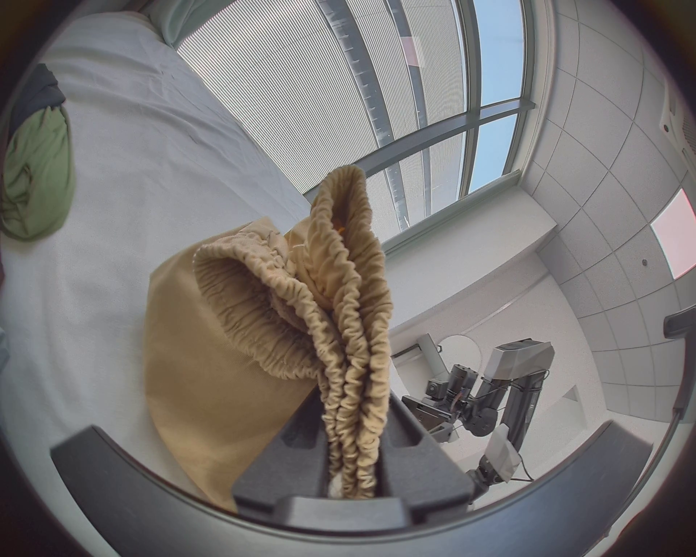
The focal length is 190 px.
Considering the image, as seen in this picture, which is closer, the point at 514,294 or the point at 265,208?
the point at 265,208

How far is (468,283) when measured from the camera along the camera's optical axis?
1.839 metres

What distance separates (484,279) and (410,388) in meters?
1.747

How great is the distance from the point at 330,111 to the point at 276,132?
35.2 centimetres

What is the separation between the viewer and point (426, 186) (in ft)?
5.510

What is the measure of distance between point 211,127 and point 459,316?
9.765 feet

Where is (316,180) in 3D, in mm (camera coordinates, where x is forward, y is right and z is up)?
(1314, -238, 747)

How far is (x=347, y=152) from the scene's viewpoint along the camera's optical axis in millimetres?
1206

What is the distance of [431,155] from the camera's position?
1.370 meters

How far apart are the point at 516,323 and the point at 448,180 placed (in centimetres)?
217.5

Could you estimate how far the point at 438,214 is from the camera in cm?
192.9

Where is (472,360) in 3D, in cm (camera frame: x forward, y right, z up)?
(216.4, 170.9, -112.9)

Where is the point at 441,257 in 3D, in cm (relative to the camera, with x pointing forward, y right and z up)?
(198.3, 106.0, 24.6)

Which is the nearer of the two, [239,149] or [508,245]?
[239,149]

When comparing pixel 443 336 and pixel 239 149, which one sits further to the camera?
pixel 443 336

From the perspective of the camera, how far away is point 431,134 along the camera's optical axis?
116.2cm

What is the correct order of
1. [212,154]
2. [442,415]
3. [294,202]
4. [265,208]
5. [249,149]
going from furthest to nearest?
[294,202]
[249,149]
[265,208]
[212,154]
[442,415]

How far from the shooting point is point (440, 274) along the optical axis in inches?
76.78

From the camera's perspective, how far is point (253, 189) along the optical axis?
1.588ft

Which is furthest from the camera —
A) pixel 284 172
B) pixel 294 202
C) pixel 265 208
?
pixel 284 172

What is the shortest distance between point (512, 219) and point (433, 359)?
1.992 metres

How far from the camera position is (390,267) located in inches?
83.83

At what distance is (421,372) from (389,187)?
92.72 inches
